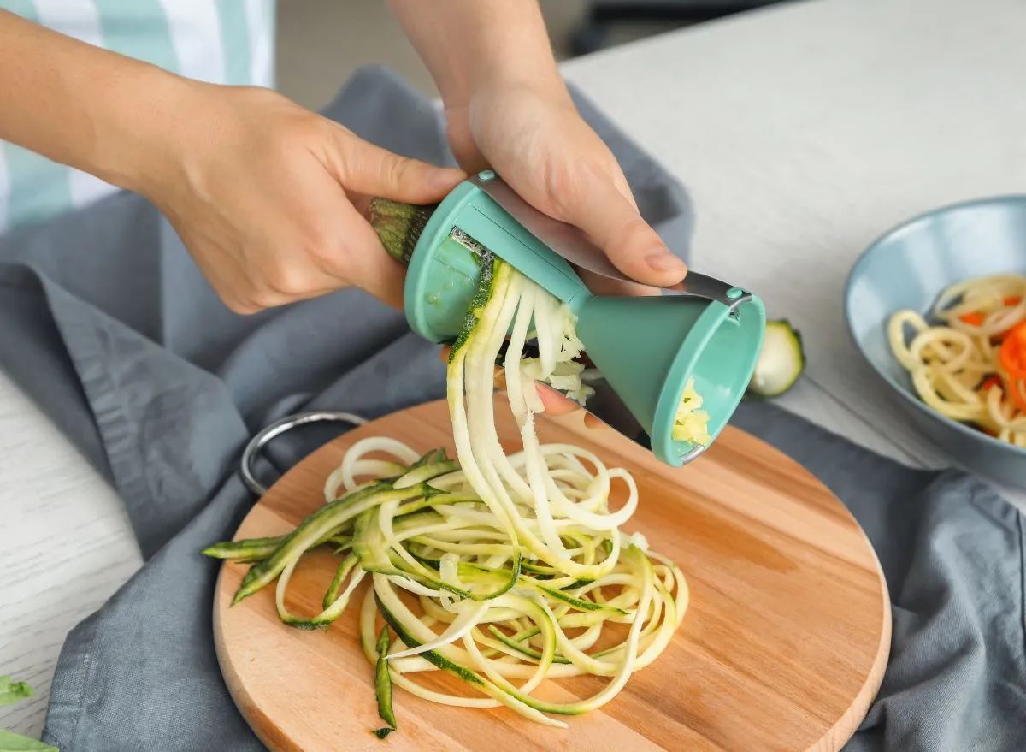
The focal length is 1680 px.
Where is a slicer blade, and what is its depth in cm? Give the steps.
Location: (589, 251)
Edge pixels: (468, 179), (734, 308)
Size in the image = √((734 - 468)² + (308 - 179)²) = 296 px
Real size ≈ 10.7 cm
Distance = focal length × real size / size in the image = 1680 × 10.7 / 296 = 60.7 cm
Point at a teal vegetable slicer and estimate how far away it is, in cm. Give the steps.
Location: (604, 325)
Edge pixels: (422, 229), (745, 383)
Size in the image = √((745 - 422)² + (383 - 229)²) = 358 px
Real size ≈ 12.7 cm
Distance = focal length × real size / size in the image = 1680 × 12.7 / 358 = 59.6 cm
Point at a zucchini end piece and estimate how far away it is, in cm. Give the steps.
Location: (778, 362)
Edge pixels: (761, 399), (790, 322)
Size in the image = √((790 - 761)² + (399 - 322)²) = 82 px
Real size ≈ 3.7 cm
Distance = focal length × real size / size in the image = 1680 × 3.7 / 82 = 75.8 cm
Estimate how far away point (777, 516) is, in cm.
69.1
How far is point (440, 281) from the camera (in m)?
0.604
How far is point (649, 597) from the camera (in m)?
0.635
